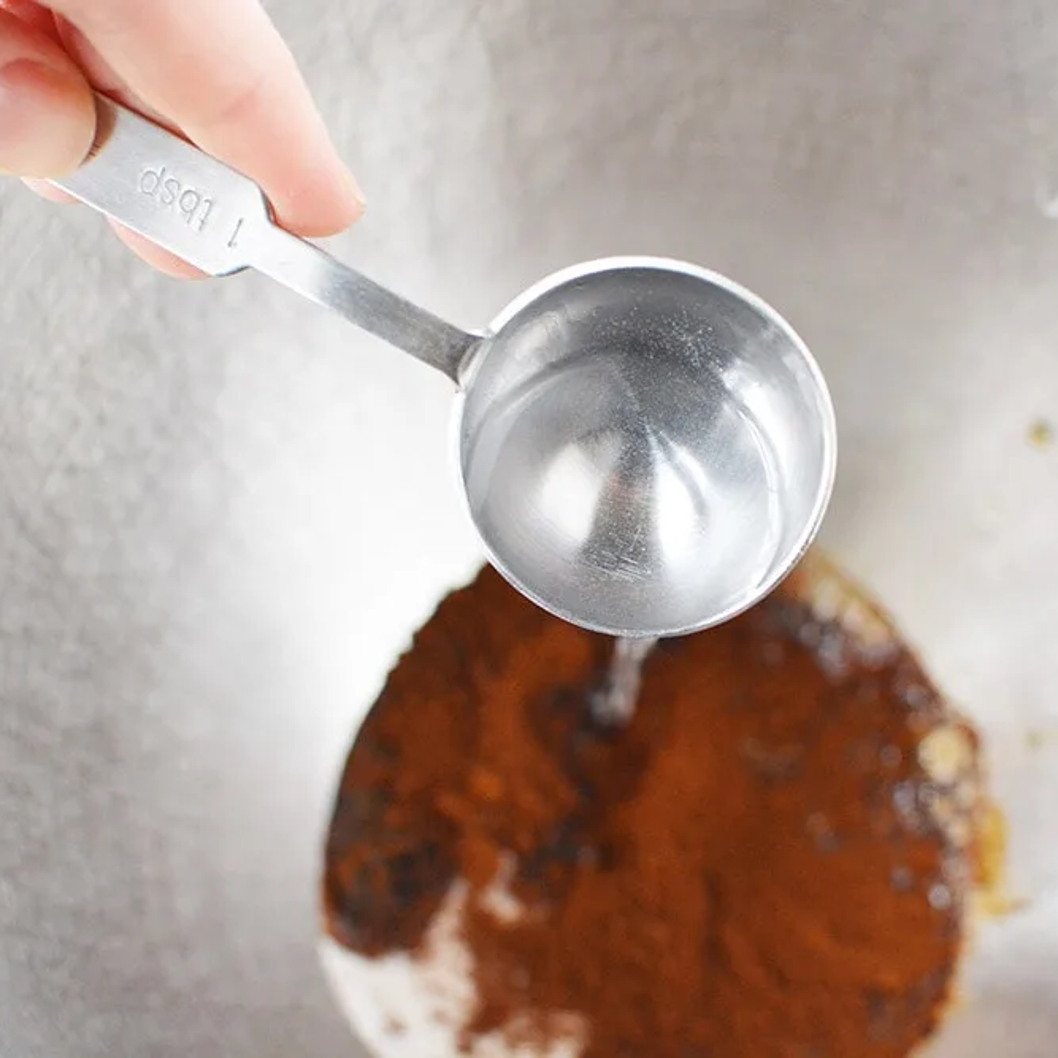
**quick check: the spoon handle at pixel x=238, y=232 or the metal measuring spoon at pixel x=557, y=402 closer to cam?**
The spoon handle.

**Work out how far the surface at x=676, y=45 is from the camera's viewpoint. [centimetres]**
24.5 cm.

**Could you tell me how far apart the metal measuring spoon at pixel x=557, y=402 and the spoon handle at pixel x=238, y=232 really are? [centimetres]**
5.0 cm.

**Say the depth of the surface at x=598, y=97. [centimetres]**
25.0 cm.

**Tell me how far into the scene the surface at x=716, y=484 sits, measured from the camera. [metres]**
0.225 m.

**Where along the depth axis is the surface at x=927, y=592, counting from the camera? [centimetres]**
27.5 cm.

